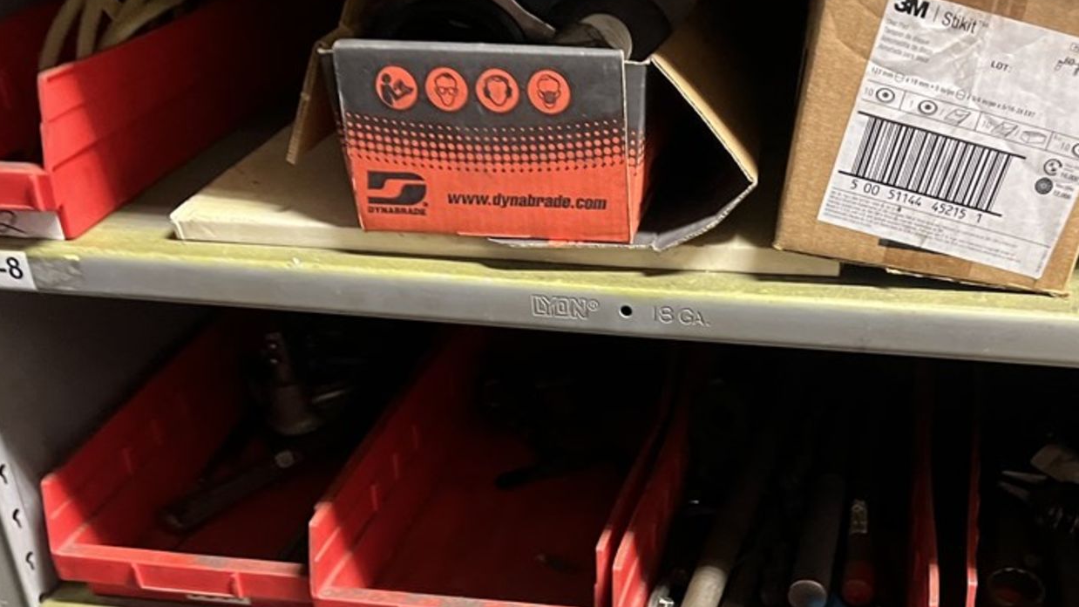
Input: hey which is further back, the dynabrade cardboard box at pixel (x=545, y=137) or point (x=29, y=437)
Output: point (x=29, y=437)
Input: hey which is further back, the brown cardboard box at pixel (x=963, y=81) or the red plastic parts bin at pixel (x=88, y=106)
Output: red plastic parts bin
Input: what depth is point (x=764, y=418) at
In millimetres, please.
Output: 1276
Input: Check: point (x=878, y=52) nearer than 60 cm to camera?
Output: No.
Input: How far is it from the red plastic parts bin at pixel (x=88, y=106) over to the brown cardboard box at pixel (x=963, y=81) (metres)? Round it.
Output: 0.53
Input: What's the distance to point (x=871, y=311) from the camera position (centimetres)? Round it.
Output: 92
